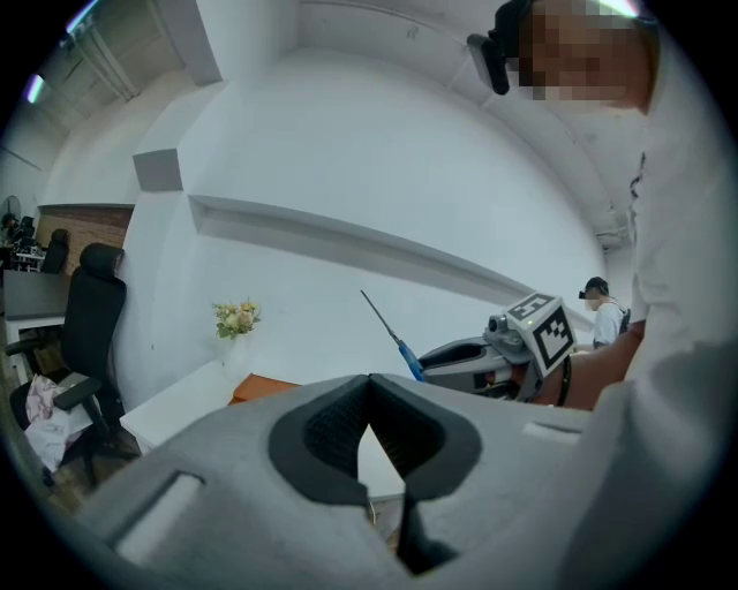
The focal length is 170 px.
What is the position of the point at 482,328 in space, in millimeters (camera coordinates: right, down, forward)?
(777, 246, 1065)

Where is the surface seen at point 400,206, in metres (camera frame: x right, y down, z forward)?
(0.140, -0.392, 0.732)

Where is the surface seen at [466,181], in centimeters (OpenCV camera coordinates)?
(53.3, -61.8, 79.0)

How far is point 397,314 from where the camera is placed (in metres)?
0.92

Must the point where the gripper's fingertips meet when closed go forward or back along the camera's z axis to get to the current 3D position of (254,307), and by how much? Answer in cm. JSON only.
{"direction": "forward", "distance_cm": 50.6}

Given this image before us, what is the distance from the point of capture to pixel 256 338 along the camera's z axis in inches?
29.97

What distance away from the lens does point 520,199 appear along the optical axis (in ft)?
2.91

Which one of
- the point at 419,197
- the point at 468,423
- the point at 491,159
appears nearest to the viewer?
the point at 468,423

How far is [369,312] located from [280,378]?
1.883 feet

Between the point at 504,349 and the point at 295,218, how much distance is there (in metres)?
0.87

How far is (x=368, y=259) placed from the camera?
34.95 inches

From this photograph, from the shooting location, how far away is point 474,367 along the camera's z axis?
0.554ft

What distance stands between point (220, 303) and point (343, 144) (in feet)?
3.20

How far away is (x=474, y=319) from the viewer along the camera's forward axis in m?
1.05

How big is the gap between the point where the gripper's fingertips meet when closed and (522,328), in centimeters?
16.1

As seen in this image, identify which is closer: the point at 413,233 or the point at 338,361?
the point at 413,233

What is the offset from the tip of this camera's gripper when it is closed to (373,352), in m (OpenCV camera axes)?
(0.010, 0.257, 0.782)

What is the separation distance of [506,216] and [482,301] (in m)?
0.58

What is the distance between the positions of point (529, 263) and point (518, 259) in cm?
15.6

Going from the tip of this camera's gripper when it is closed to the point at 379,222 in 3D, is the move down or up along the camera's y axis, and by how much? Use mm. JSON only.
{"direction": "up", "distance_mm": 359}

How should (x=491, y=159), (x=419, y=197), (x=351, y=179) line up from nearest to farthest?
(x=351, y=179) < (x=419, y=197) < (x=491, y=159)

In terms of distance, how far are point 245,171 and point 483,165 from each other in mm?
1298

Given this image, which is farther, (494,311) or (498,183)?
(494,311)

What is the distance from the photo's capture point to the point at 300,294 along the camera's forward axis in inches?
31.99

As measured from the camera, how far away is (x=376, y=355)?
0.90 m

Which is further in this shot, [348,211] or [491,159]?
[491,159]

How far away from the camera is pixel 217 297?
71.6 cm
